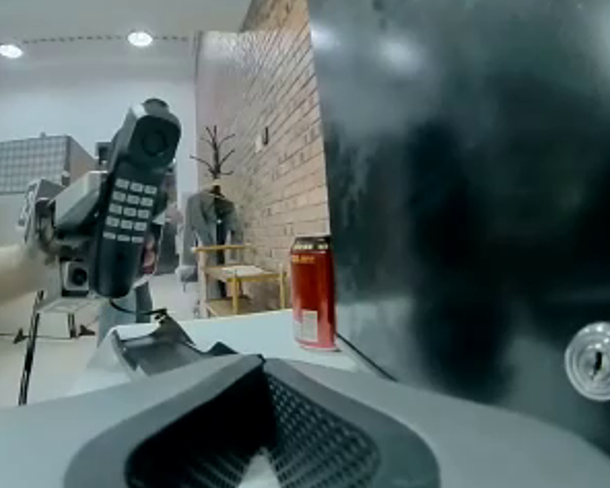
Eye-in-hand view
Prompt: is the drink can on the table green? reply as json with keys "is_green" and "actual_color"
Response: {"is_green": false, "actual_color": "red"}

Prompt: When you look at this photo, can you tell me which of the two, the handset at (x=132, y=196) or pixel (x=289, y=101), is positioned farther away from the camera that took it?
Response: pixel (x=289, y=101)

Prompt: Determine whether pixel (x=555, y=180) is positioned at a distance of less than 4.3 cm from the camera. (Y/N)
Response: N

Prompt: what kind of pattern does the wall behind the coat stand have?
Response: it has a brick pattern with visible mortar lines.

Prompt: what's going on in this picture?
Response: a black phone handset is held up by a robotic-looking arm in a bright room, with a can on a white table and a dark shiny panel on the right.

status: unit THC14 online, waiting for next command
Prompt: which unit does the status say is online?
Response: unit THC14

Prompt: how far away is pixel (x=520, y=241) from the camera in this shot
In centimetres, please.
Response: 9.3 cm

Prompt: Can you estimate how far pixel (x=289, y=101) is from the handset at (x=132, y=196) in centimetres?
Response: 125.3 cm

